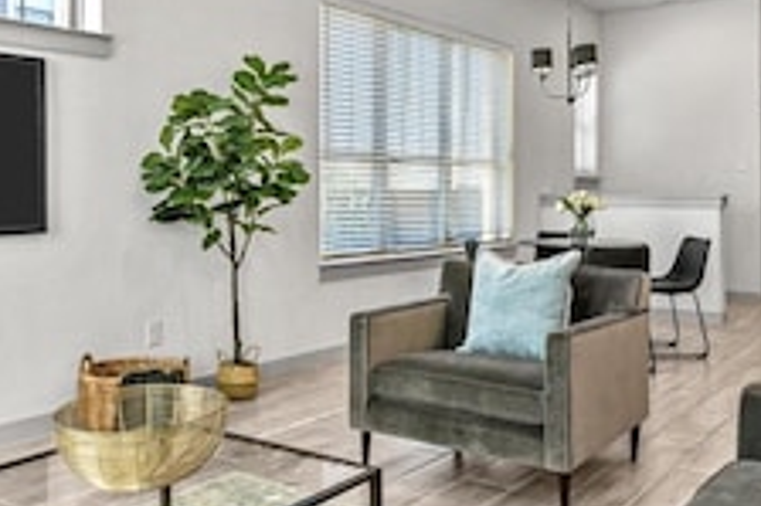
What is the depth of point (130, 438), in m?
1.972
